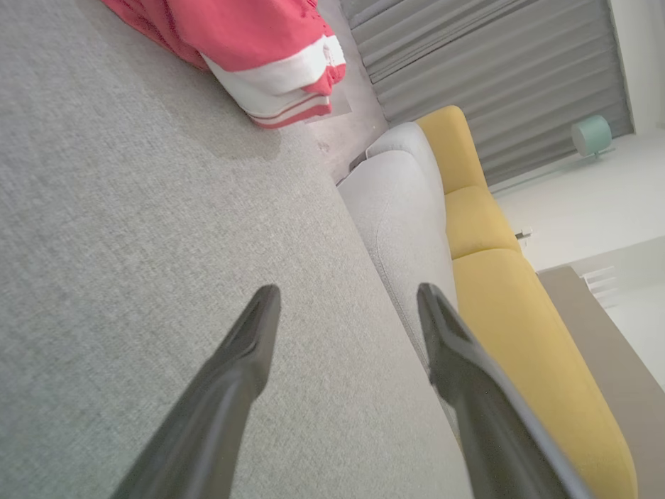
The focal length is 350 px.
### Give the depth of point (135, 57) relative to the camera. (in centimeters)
19 centimeters.

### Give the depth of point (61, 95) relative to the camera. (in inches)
6 inches.

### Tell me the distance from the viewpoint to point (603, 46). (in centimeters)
290 centimeters.

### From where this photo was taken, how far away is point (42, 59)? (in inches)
6 inches.

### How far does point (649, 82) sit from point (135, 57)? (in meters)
4.18 meters.

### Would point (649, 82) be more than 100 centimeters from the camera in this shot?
Yes.

